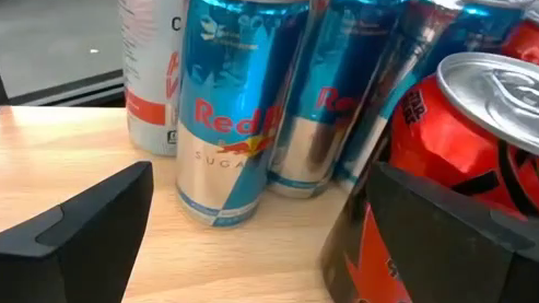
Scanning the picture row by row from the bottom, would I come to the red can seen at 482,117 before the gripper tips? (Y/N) N.
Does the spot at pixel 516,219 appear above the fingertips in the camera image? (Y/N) N.
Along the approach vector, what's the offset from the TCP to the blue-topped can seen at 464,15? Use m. About 0.058 m, forward only.
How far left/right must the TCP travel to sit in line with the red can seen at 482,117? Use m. Roughly 0.061 m to the right for the red can seen at 482,117.
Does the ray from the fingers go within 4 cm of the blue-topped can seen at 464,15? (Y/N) N.
